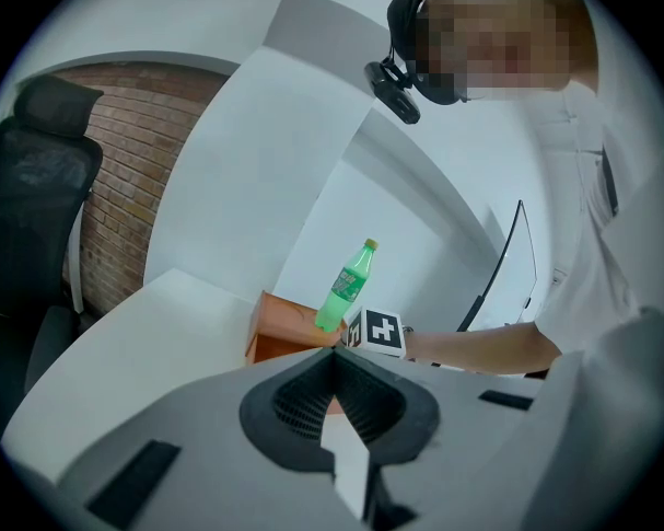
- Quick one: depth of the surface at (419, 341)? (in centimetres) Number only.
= 26.3
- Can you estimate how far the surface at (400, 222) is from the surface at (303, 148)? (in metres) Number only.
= 0.532
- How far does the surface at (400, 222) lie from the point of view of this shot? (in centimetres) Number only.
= 72.1
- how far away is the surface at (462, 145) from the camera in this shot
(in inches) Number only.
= 20.8
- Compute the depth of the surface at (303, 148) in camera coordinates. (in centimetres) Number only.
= 37.8
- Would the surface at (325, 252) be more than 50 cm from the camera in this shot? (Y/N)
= Y
